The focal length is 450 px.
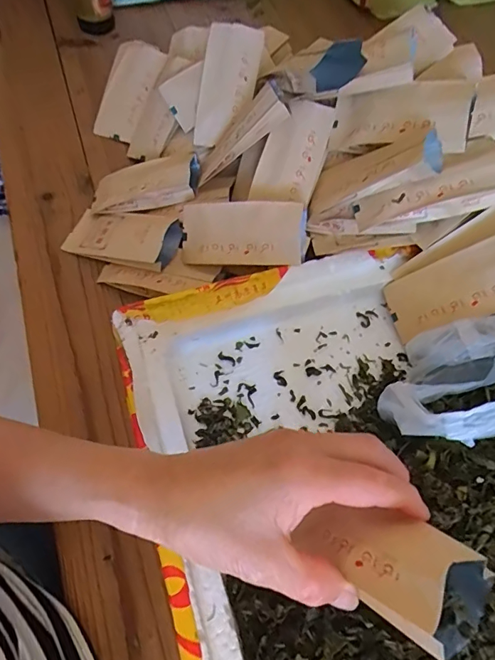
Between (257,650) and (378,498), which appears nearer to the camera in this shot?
(378,498)

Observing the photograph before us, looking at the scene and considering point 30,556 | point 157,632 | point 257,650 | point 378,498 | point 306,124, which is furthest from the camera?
point 306,124

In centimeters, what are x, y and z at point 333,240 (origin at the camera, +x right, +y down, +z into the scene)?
(7.3, -7.7, 38.8)

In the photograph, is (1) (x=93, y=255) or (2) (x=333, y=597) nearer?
(2) (x=333, y=597)

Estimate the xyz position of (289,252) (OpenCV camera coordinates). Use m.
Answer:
(0.034, -0.063, 0.367)

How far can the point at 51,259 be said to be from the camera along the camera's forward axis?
0.426m

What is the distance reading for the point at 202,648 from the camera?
0.253 m

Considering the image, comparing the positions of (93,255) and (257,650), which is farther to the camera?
(93,255)

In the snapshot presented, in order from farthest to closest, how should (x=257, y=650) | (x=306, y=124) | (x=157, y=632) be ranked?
1. (x=306, y=124)
2. (x=157, y=632)
3. (x=257, y=650)

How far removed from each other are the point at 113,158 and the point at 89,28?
229 millimetres

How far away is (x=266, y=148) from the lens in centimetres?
39.7

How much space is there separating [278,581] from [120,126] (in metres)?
0.476

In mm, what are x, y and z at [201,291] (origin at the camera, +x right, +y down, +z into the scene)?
(-36, -30, 354)

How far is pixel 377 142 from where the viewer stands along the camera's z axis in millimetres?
366

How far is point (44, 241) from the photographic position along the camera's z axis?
1.425 ft

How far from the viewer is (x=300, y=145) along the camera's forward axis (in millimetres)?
386

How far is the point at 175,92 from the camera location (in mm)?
447

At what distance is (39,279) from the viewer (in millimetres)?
414

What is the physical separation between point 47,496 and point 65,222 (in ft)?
0.952

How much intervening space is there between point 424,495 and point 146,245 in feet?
0.970

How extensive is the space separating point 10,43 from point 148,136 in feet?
0.901

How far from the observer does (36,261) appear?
424mm

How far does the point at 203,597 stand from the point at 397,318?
0.831ft
